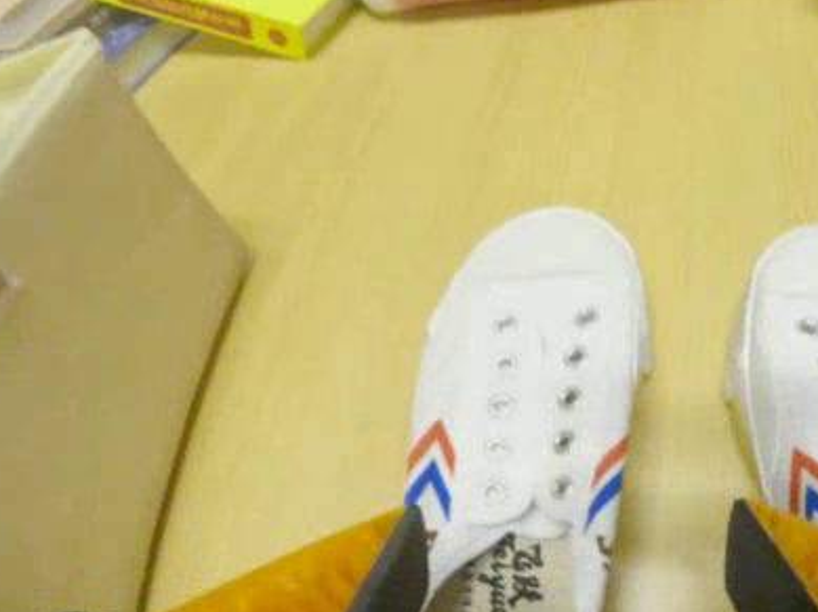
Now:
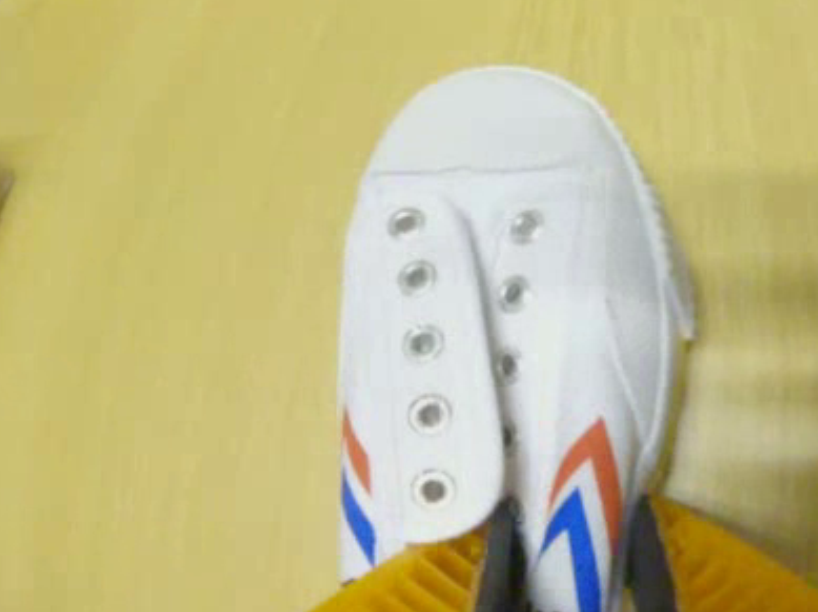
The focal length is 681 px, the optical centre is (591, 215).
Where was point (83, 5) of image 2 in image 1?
[292, 90]
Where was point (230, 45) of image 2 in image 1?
[521, 163]
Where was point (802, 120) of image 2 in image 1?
out of view
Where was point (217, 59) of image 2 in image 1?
[511, 175]
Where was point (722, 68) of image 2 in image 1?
out of view
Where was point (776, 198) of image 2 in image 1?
out of view
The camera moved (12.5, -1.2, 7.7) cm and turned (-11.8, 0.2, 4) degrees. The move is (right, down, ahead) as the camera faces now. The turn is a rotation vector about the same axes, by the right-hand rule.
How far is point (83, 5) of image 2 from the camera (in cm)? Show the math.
In image 1: (292, 90)
Lens distortion: too large to triangulate
Depth ~ 35.4 cm
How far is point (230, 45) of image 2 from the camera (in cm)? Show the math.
In image 1: (521, 163)
Lens distortion: too large to triangulate
Depth ~ 27.6 cm
